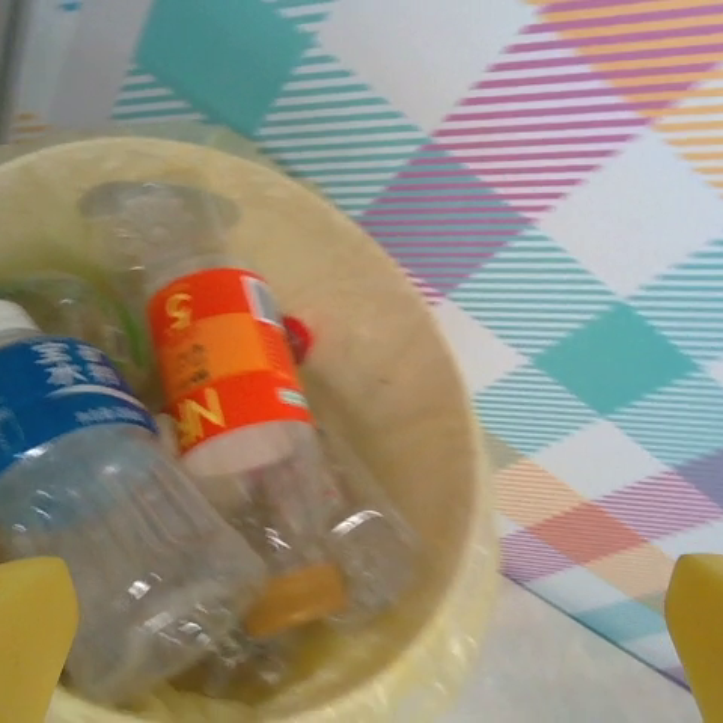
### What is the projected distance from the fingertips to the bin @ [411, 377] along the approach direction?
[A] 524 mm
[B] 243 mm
[B] 243 mm

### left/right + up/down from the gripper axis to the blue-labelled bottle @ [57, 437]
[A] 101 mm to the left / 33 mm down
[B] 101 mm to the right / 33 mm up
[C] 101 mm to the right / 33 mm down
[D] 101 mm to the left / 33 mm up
[A] 101 mm to the left / 33 mm down

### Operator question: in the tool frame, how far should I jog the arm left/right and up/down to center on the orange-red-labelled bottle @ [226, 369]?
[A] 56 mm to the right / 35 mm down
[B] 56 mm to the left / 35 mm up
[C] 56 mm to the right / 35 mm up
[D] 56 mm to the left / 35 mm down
[D] 56 mm to the left / 35 mm down

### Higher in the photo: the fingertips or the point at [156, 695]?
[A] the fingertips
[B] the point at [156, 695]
[A] the fingertips

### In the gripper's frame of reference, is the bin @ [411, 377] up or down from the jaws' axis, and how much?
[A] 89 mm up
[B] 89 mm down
[B] 89 mm down

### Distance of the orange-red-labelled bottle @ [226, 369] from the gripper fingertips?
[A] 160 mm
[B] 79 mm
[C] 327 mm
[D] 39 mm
[A] 160 mm

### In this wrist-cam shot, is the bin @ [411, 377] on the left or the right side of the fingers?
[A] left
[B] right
[B] right

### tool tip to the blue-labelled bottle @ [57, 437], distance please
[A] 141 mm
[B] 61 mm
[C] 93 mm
[A] 141 mm

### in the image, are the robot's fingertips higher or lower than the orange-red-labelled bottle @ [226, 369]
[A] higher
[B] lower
[B] lower

